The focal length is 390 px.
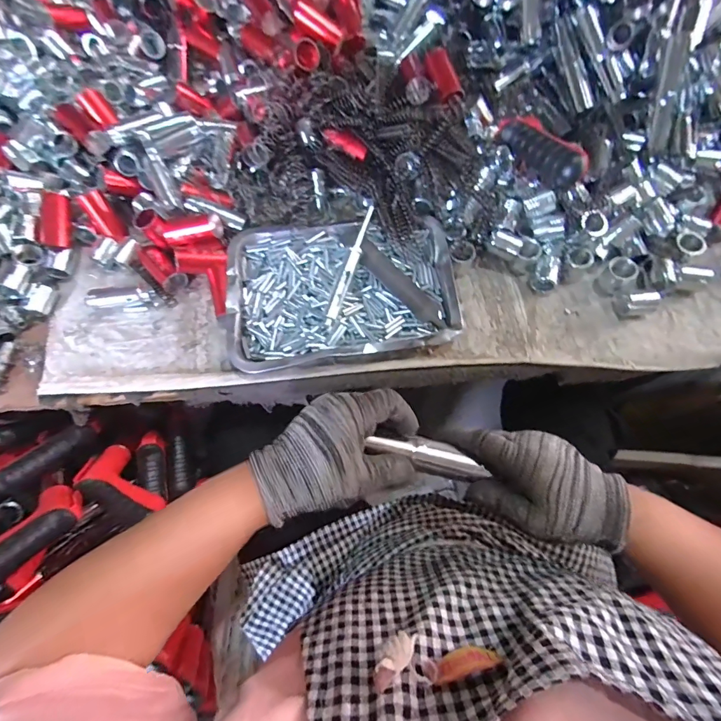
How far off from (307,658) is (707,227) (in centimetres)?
59.6

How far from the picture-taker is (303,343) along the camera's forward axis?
0.435 metres

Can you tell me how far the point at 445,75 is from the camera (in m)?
0.453

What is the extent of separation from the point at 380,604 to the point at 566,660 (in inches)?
4.99

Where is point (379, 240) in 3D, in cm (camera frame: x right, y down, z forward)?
(2.2, -14.3, 46.9)

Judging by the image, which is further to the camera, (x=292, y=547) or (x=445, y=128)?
(x=292, y=547)

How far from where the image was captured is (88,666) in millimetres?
227

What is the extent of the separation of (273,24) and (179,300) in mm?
432

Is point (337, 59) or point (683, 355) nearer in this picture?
point (683, 355)

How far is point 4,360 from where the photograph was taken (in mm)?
453

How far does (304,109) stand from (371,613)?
0.520 meters

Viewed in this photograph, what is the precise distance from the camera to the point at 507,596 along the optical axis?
0.901ft

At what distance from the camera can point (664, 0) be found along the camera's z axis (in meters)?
0.472

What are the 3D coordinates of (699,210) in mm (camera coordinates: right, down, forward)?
(401, -177, 464)

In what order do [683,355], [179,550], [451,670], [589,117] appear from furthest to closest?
[589,117]
[683,355]
[179,550]
[451,670]

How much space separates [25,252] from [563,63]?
0.716 meters

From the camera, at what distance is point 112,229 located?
1.606 feet

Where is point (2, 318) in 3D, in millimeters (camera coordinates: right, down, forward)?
(-430, -51, 470)

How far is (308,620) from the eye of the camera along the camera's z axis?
0.275 meters

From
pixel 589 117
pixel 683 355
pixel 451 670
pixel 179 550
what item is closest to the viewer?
pixel 451 670

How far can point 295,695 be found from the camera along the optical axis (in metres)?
0.210

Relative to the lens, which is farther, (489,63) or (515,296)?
(489,63)

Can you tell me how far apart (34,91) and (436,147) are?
50.5 cm
